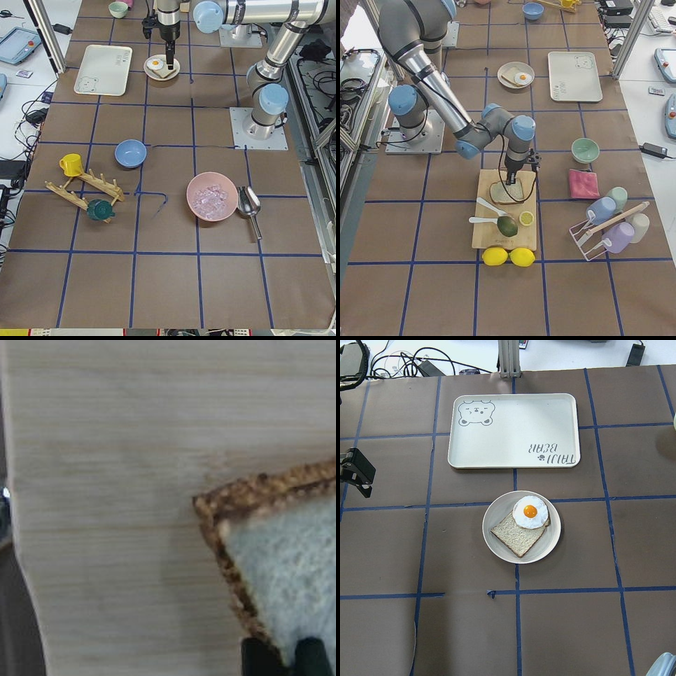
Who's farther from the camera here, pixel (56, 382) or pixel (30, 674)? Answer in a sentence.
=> That would be pixel (30, 674).
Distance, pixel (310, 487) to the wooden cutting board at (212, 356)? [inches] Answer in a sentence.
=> I'd say 1.6 inches.
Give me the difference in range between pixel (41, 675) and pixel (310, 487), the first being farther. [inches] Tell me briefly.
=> Something like 1.6 inches.
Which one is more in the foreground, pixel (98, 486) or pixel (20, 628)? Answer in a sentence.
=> Pixel (98, 486) is closer.
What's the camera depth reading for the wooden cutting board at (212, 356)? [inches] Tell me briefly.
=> Approximately 5.3 inches.
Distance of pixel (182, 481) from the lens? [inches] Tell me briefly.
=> Maybe 5.7 inches.
